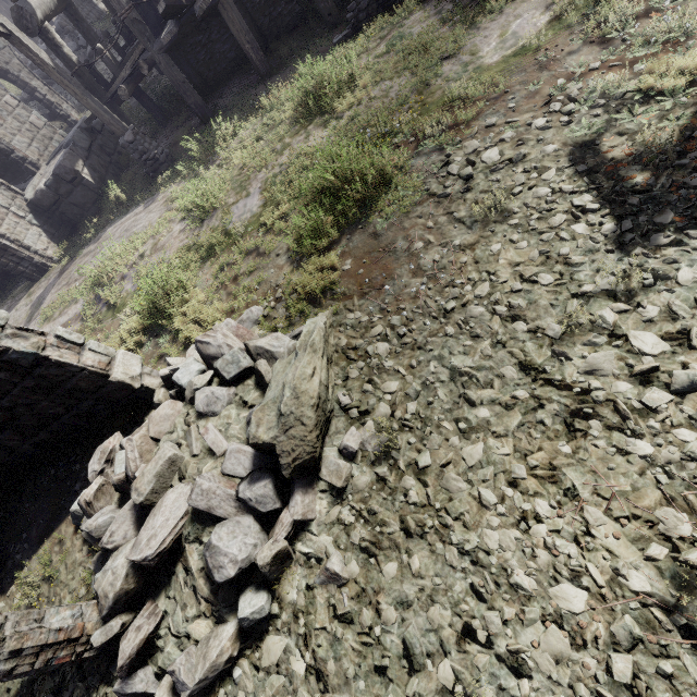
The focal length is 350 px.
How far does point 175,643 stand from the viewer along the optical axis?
3727 mm

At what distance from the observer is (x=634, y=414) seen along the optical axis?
2.91 metres

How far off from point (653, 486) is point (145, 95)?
17.1m

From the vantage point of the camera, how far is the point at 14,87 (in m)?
24.2

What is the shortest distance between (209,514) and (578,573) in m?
3.51

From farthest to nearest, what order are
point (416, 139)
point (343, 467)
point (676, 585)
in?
point (416, 139) → point (343, 467) → point (676, 585)

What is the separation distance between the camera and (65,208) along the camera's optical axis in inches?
468

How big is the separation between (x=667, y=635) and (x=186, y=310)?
7.12 meters

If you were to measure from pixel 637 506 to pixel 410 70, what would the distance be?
7.66 m

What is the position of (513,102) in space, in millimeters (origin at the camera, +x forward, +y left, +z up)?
(5164, -2445, 3639)

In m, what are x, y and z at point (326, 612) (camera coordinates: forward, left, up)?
(3.36, 0.22, -2.55)

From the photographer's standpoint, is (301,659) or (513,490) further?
(301,659)

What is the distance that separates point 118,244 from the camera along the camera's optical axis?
9.22 m

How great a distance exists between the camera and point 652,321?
10.3 ft

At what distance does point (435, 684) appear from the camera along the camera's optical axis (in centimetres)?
279

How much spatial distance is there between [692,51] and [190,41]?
13.3m

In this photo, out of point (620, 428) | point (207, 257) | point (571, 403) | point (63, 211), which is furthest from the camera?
point (63, 211)

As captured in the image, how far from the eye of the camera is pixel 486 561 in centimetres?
296

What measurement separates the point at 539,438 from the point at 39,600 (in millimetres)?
7076

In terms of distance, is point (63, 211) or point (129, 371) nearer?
point (129, 371)

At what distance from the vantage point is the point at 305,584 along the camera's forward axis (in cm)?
355

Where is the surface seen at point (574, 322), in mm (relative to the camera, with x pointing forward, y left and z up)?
(3408, -2210, 250)
